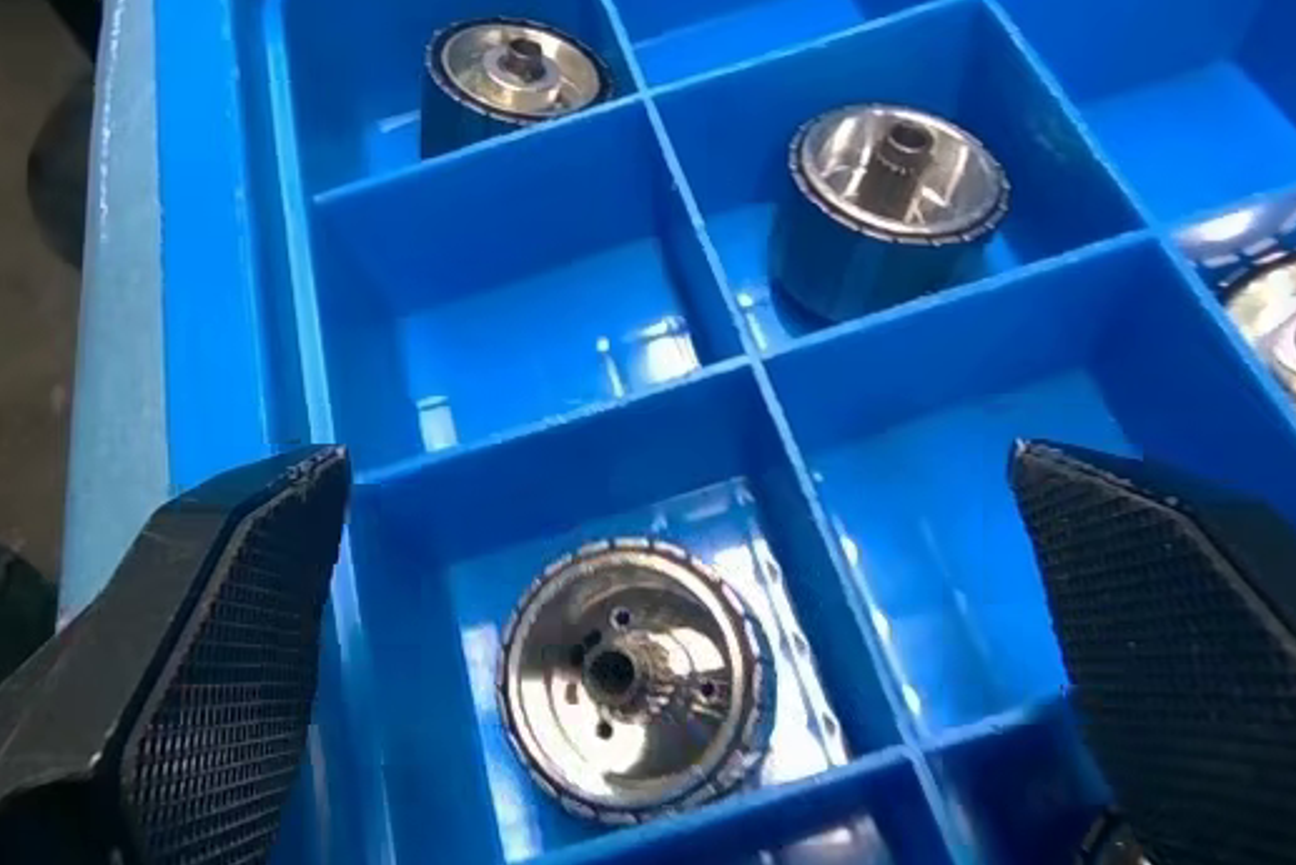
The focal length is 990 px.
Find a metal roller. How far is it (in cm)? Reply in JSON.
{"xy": [896, 199], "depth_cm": 15.3}
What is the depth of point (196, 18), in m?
0.157
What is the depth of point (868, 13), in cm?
19.5
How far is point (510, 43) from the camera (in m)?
0.177
